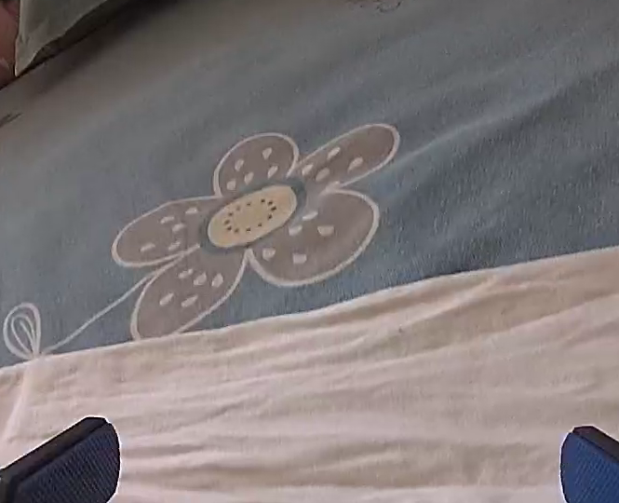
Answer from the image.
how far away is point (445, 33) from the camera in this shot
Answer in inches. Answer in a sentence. Relative to the camera, point (445, 33) sits at a depth of 16 inches.
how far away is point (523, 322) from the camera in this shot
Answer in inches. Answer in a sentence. Relative to the camera, point (523, 322) sits at a depth of 9 inches.
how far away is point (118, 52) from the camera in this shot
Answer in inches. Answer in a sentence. Relative to the camera, point (118, 52) sits at a depth of 25 inches.
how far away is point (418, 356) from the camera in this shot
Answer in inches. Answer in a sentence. Relative to the camera, point (418, 356) sits at a depth of 9 inches.
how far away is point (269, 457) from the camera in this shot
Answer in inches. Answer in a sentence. Relative to the camera, point (269, 457) sits at a depth of 9 inches.
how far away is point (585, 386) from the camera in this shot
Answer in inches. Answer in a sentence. Relative to the camera, point (585, 386) sits at a depth of 7 inches.
